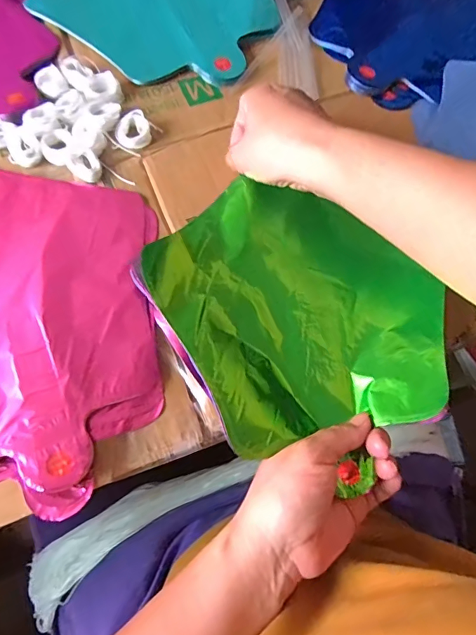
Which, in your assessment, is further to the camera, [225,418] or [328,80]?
[328,80]

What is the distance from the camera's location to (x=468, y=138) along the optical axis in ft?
1.292

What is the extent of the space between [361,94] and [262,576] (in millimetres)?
403

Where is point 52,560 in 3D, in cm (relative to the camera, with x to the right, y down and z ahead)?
(-18.9, 24.7, 44.6)

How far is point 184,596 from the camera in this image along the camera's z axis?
0.247 m

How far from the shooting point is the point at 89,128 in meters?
0.375

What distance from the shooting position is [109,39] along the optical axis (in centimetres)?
42.0

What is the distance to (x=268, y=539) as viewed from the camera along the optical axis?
25.4cm

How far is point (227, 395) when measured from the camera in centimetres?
29.1

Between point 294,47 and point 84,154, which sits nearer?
point 84,154

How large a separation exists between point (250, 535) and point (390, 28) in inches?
18.61

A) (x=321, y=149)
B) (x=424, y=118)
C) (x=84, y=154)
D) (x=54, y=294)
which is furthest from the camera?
(x=424, y=118)

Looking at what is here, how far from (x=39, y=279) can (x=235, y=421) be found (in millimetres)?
179

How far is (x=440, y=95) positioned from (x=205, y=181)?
0.239 meters

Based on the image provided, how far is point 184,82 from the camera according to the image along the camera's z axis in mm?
407

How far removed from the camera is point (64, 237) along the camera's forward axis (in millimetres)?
340

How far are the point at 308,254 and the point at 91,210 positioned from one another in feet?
0.581

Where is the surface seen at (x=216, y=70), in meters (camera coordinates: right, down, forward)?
(-0.020, -0.226, 0.401)

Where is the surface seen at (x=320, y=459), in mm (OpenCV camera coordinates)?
(50, 86, 267)

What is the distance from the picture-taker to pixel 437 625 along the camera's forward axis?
19.6 centimetres

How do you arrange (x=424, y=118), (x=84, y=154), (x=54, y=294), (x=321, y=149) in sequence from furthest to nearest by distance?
(x=424, y=118), (x=84, y=154), (x=54, y=294), (x=321, y=149)

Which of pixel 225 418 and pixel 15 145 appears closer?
pixel 225 418

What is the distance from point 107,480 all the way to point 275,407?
122 mm
